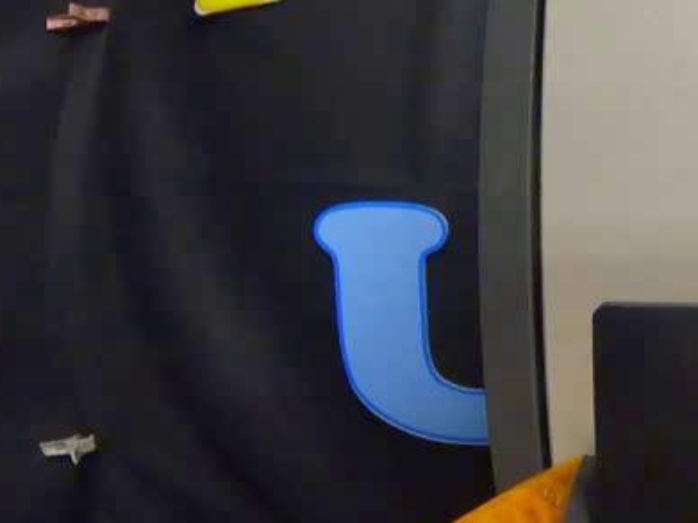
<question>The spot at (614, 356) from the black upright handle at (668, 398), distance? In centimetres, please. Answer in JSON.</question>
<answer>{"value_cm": 1.6}</answer>
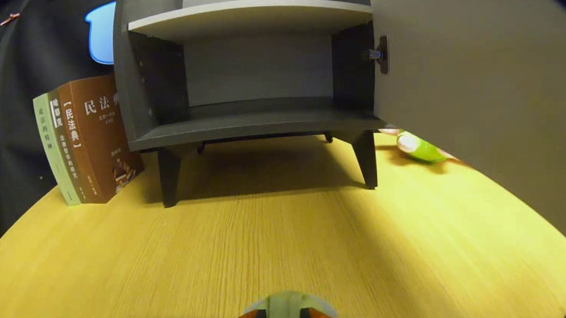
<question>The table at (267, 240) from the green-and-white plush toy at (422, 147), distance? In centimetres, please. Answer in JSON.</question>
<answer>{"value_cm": 39.0}</answer>
